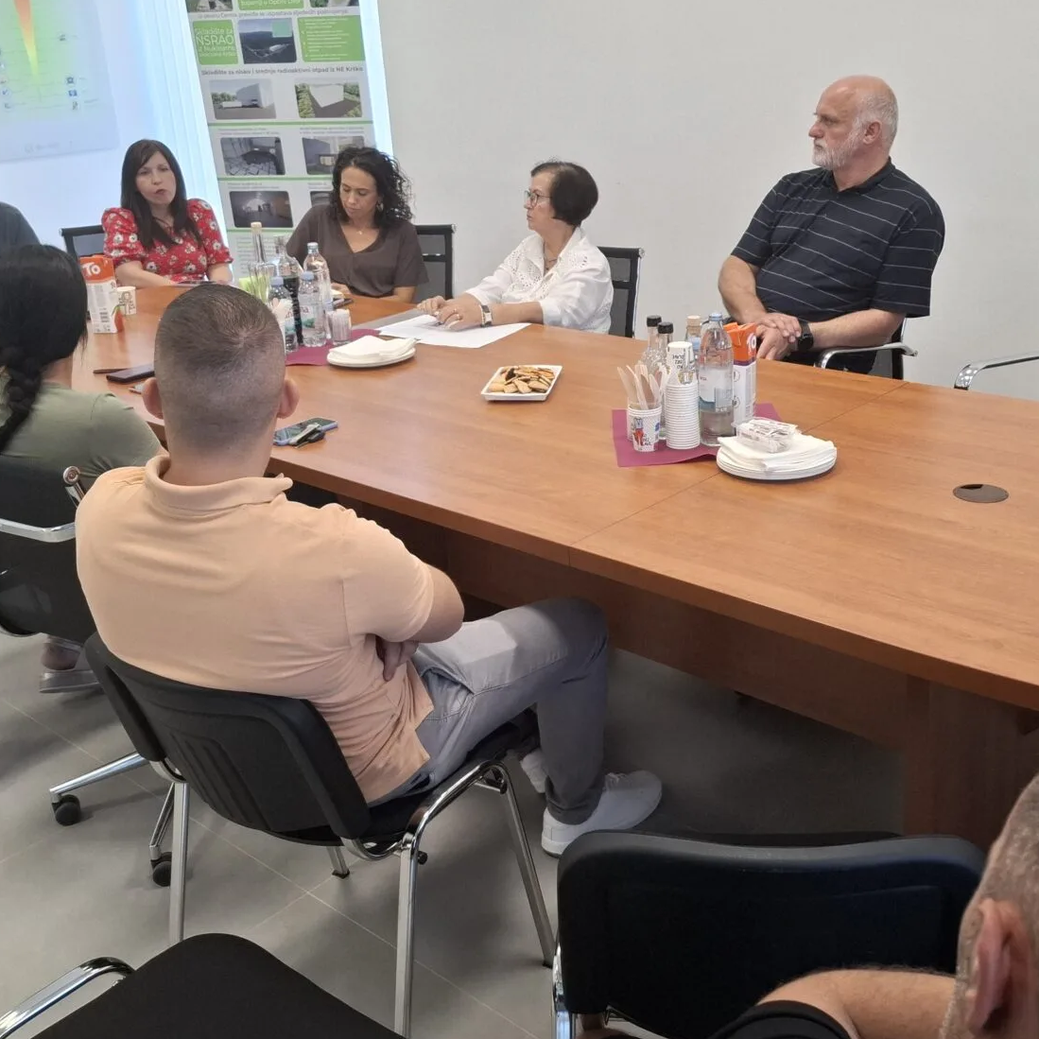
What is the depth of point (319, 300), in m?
3.620
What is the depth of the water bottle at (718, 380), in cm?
256.4
